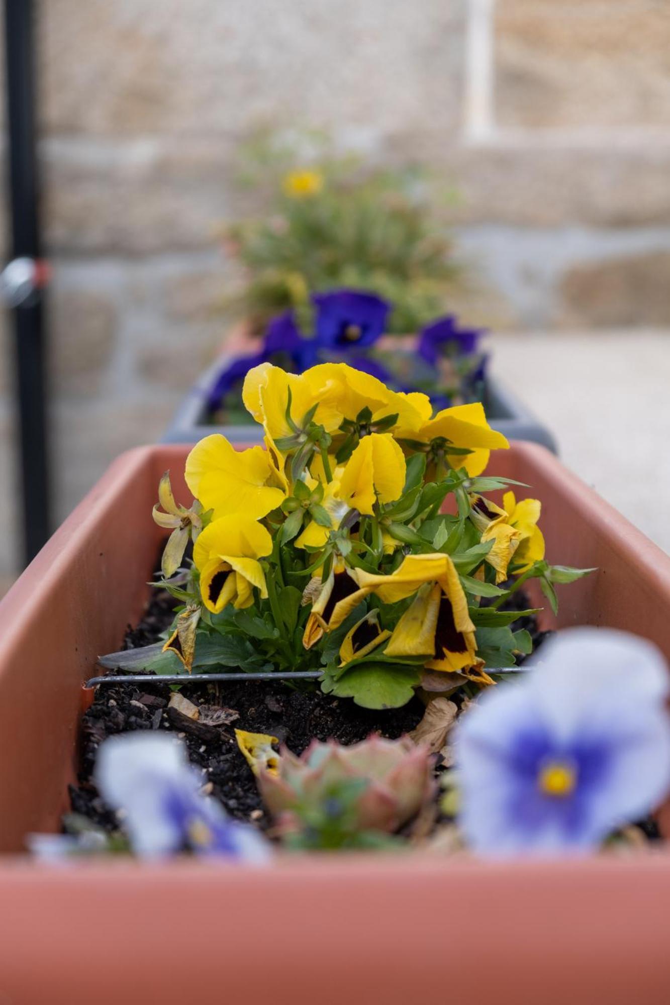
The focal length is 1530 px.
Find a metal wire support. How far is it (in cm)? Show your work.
Position in the image: (234, 675)
Edge pixels: (84, 684), (521, 669)
Span in pixels = √((521 - 84)² + (684 - 669)²) = 437 px
Physical span ≈ 15.0 cm
Depth = focal length · physical span / span in pixels = 1530 · 15.0 / 437 = 52.5 cm
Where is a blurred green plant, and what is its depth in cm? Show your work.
Position in the image: (339, 232)
Edge pixels: (226, 226), (456, 264)
Span in pixels = √((456 - 226)² + (264 - 226)²) = 233 px
Physical span ≈ 19.4 cm
Depth = focal length · physical span / span in pixels = 1530 · 19.4 / 233 = 127.4 cm
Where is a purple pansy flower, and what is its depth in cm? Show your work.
Position in the image: (168, 801)
Edge pixels: (100, 748), (263, 861)
Span in pixels = √((263 - 100)² + (861 - 748)²) = 198 px
Physical span ≈ 4.8 cm
Depth = focal length · physical span / span in pixels = 1530 · 4.8 / 198 = 37.1 cm
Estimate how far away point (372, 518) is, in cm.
50.9
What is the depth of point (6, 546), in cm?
162.0
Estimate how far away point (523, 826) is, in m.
0.372
